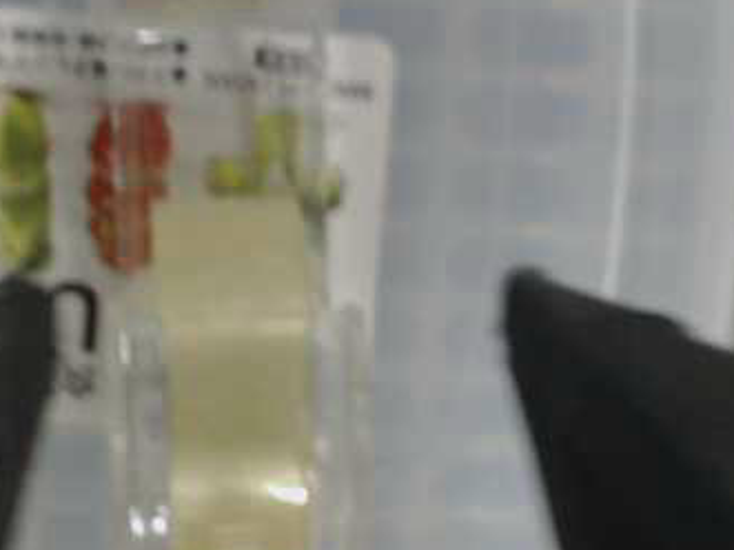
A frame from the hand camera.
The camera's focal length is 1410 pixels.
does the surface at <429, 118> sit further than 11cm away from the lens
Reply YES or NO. YES
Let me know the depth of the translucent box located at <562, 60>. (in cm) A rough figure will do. approx. 19cm
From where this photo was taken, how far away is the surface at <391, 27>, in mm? approx. 187mm
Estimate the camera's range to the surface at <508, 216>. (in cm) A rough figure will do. approx. 19cm
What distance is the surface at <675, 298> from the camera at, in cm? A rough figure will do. approx. 19cm
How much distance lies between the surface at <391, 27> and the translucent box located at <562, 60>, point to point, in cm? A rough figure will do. approx. 2cm
